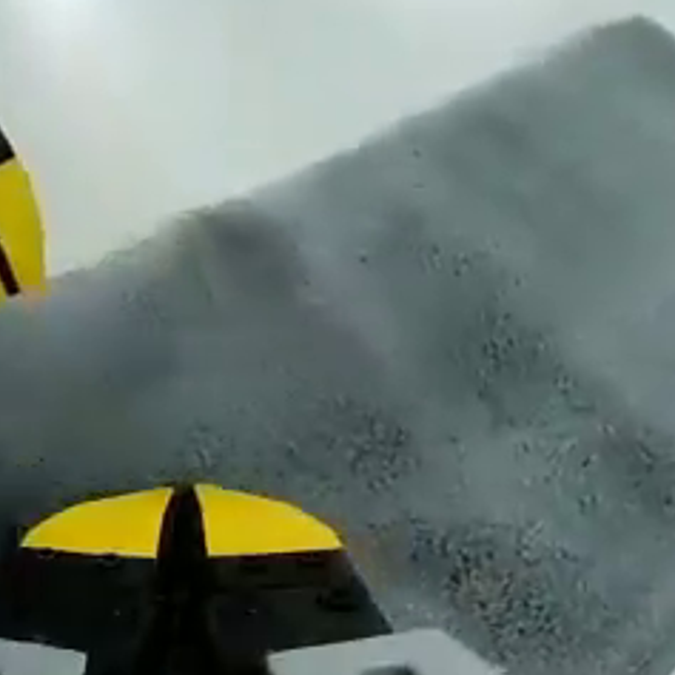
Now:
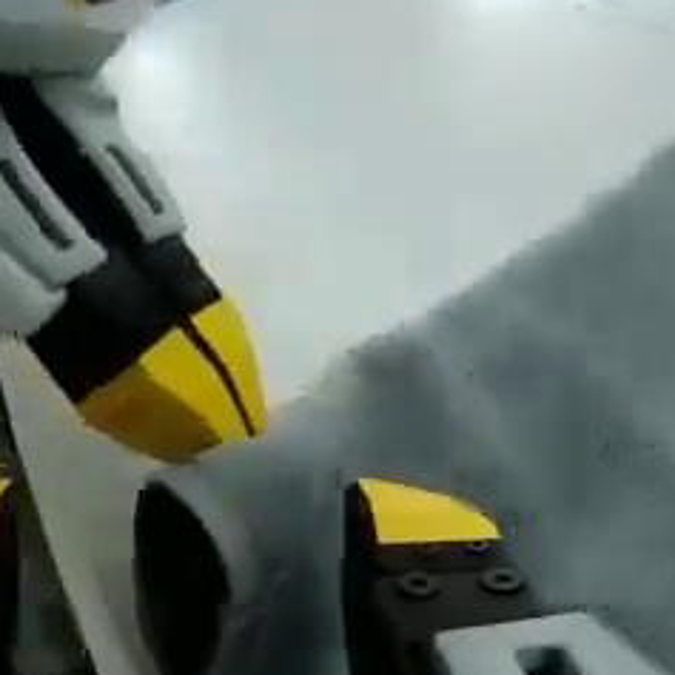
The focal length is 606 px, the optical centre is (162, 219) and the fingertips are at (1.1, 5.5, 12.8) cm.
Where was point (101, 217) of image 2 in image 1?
out of view
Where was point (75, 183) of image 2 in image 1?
out of view
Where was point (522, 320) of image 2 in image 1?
[405, 191]
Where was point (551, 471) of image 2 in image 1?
[427, 366]
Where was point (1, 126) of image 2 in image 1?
out of view
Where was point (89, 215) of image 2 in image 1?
out of view
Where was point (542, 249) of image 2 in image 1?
[436, 117]
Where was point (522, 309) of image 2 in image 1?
[406, 179]
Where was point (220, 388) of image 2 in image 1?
out of view
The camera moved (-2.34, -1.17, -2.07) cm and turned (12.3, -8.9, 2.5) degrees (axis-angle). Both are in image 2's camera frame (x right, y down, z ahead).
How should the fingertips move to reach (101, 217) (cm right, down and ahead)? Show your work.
Match in image 1: out of view, so can't triangulate
Depth ≈ 16.5 cm
Right of the camera = (x - centre x) * depth / focal length = (101 - 162) * 16.5 / 606 = -1.7 cm
Down from the camera = (y - centre y) * depth / focal length = (217 - 219) * 16.5 / 606 = -0.1 cm
Offset = (right, down, depth) - fingertips = (-1.7, -0.1, 16.5) - (1.1, 5.5, 12.8) = (-2.8, -5.6, 3.7) cm
Between the fingers? no
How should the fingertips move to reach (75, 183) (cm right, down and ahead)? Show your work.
Match in image 1: out of view, so can't triangulate
Depth ≈ 16.8 cm
Right of the camera = (x - centre x) * depth / focal length = (75 - 162) * 16.8 / 606 = -2.4 cm
Down from the camera = (y - centre y) * depth / focal length = (183 - 219) * 16.8 / 606 = -1.0 cm
Offset = (right, down, depth) - fingertips = (-2.4, -1.0, 16.8) - (1.1, 5.5, 12.8) = (-3.5, -6.5, 4.0) cm
Between the fingers? no
